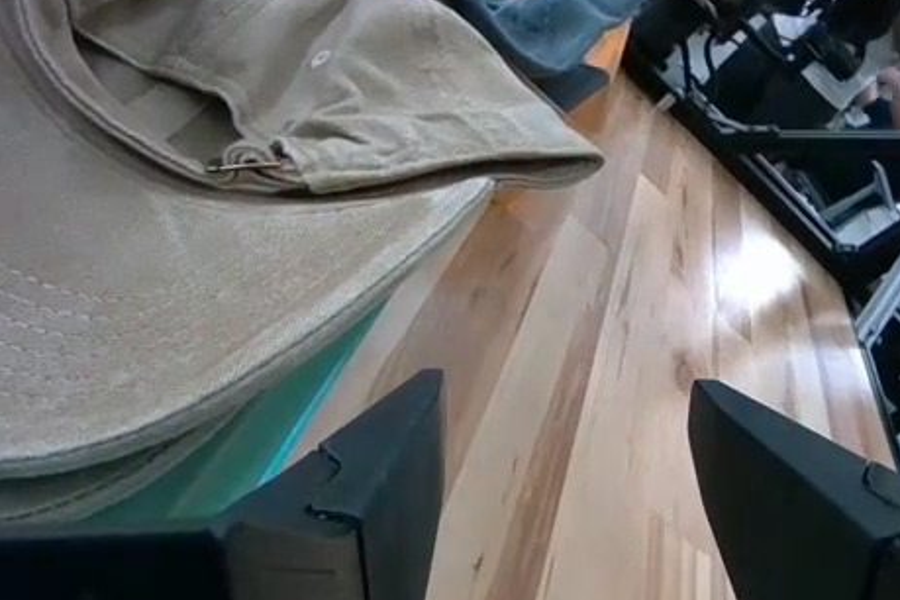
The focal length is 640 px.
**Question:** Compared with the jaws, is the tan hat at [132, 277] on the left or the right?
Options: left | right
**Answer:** left

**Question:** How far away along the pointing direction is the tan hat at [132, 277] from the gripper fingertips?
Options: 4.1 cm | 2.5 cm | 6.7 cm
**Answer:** 4.1 cm

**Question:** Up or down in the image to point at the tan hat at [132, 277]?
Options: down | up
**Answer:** up

